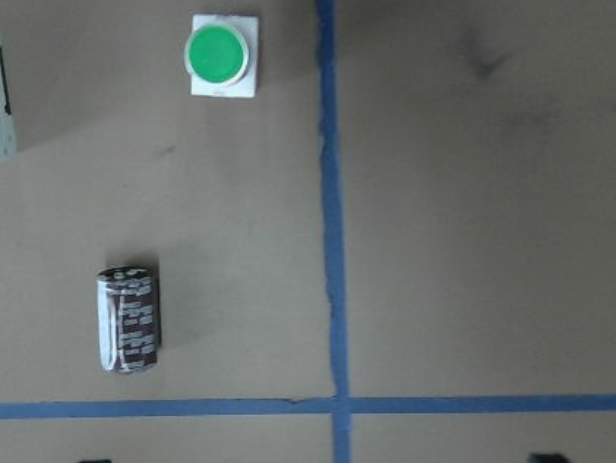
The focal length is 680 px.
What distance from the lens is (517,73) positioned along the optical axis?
1.167ft

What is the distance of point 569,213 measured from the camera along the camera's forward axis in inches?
14.58

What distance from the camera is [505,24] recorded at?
13.82 inches

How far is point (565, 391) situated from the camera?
390 millimetres

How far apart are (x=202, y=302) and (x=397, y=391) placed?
0.401ft

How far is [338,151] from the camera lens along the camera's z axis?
1.194 ft

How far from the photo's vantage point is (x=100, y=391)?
391mm

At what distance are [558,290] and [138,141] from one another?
24.3cm

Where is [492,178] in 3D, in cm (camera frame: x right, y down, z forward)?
(9.8, -2.8, 36.7)

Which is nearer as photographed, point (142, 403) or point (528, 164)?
point (528, 164)

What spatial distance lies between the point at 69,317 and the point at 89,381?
4.1 centimetres

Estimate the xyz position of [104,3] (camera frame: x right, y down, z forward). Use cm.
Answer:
(-10.7, -12.0, 34.8)

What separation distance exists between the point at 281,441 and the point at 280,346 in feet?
0.194

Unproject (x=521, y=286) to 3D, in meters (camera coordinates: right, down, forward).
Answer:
(0.116, 0.030, 0.378)

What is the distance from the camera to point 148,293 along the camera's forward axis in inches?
14.58

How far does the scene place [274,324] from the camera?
1.257 ft

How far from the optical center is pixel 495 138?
1.189 feet

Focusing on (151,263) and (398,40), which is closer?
(398,40)

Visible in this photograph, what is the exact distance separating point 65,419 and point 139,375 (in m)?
0.055

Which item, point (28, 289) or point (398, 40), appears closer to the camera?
point (398, 40)

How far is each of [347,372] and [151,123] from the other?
0.582 ft
